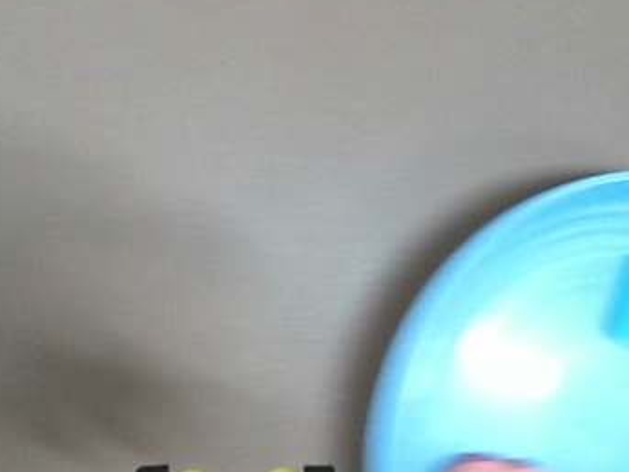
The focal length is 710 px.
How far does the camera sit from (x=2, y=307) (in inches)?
8.90

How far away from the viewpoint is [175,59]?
9.40 inches

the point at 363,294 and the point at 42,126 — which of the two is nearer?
the point at 42,126

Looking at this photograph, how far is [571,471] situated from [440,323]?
7.9 centimetres

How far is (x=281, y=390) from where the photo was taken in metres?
0.244

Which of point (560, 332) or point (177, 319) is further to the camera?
point (560, 332)

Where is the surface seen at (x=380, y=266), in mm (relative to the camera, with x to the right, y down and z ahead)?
(23, 11, 252)

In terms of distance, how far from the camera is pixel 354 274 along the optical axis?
0.250 meters

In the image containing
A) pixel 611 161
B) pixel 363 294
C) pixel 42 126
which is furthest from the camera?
pixel 611 161

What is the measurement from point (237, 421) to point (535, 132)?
0.494ft

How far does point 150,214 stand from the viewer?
0.236 m

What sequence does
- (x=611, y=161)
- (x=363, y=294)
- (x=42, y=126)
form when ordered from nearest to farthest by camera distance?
(x=42, y=126) → (x=363, y=294) → (x=611, y=161)

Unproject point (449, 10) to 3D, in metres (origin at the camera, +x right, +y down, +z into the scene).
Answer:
(0.049, -0.082, 0.259)

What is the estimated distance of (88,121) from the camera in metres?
0.232

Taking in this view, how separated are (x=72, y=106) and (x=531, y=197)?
166 millimetres

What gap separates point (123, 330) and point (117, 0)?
11.1cm

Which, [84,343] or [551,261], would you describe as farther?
[551,261]

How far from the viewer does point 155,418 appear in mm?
235

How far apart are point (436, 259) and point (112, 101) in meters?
0.126

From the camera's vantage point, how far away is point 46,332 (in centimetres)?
22.9

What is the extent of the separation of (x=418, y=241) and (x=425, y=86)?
0.056 meters

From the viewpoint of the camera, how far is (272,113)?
0.245m

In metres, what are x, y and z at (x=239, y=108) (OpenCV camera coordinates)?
(-0.026, -0.044, 0.243)
